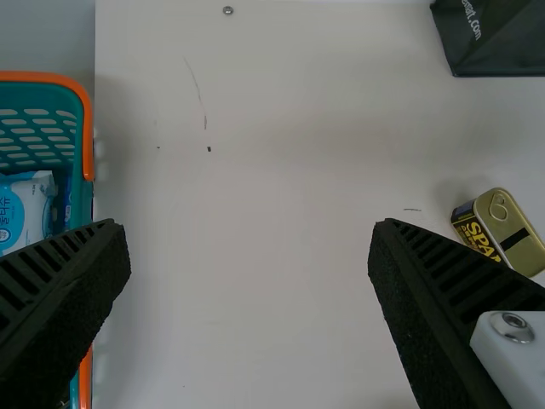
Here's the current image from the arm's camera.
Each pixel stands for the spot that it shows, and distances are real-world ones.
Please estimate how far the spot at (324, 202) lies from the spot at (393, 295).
~301 millimetres

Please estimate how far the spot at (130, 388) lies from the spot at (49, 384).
~288 millimetres

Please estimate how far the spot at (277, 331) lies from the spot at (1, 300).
~300 millimetres

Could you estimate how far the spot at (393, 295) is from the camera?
~94 millimetres

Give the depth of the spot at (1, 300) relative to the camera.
~75 millimetres

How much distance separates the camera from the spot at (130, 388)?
~312 millimetres

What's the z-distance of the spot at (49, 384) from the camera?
~73 millimetres

